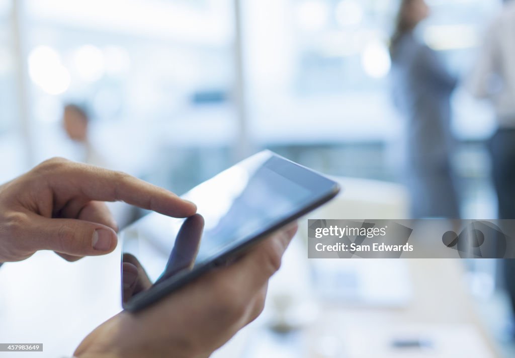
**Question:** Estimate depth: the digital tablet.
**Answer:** around 55.4 cm

